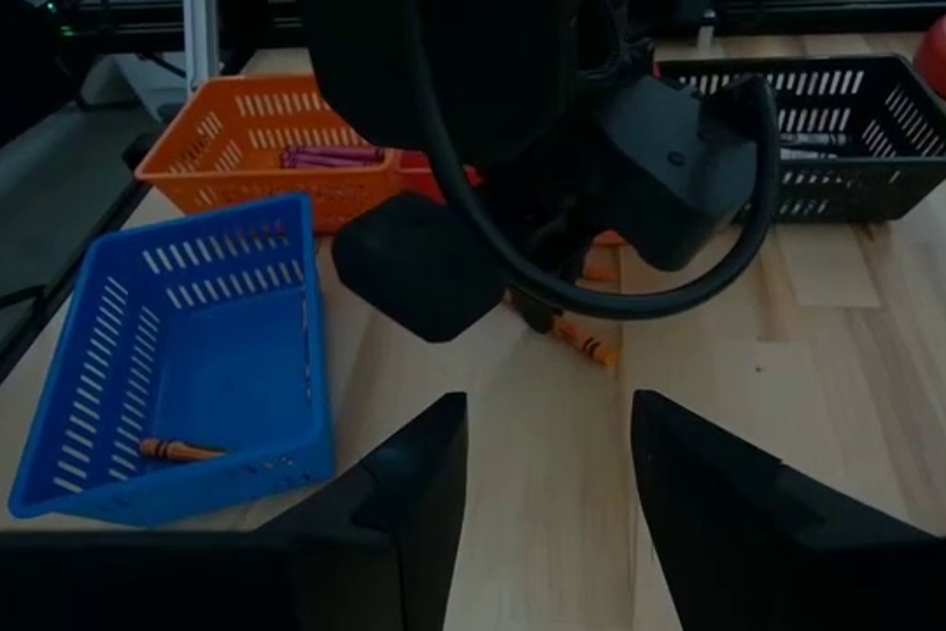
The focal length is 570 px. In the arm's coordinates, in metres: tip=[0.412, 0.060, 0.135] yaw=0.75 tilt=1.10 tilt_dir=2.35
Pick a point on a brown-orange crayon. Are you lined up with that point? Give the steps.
Brown-orange crayon: pixel (179, 449)
Spot straight below the gripper: (549, 617)
Offset right in the image ≈ -0.167 m
Offset up in the image ≈ 0.071 m
Image right, in the arm's axes = (cos(yaw), sin(yaw)) = (cos(0.75), sin(0.75)) = (0.732, 0.682)
Image up, in the arm's axes = (-sin(yaw), cos(yaw)) = (-0.682, 0.732)
Move = offset right * image right + offset up * image up = -0.167 * (0.732, 0.682) + 0.071 * (-0.682, 0.732) = (-0.171, -0.062) m
New position = tip + move = (0.412, 0.060) + (-0.171, -0.062) = (0.241, -0.002) m
Distance to move = sqrt((-0.171)^2 + (-0.062)^2) = 0.182 m
Lined up (within 0.02 m)? 0.182 >= 0.02, so no
